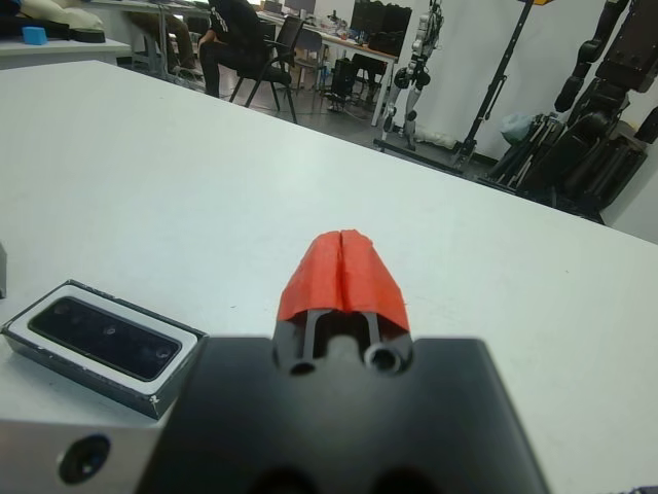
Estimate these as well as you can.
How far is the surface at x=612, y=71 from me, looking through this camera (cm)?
Approx. 140.2 centimetres

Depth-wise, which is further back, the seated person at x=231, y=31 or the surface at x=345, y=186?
The seated person at x=231, y=31

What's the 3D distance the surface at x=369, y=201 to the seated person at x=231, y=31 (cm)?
Approx. 302.3 centimetres

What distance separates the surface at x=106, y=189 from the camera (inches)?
Approx. 13.1 inches

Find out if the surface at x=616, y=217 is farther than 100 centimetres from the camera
Yes

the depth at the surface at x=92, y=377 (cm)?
Approx. 16.5 centimetres

